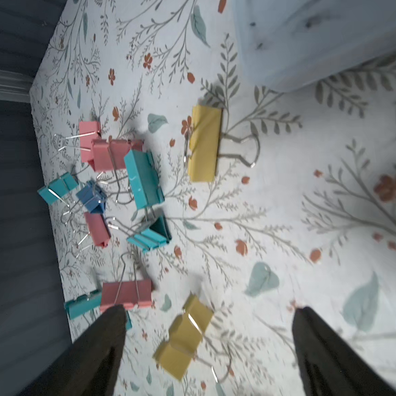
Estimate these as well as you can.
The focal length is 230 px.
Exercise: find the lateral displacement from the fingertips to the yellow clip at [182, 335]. Around 2.3 cm to the left.
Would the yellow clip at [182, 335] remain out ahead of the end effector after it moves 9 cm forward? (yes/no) No
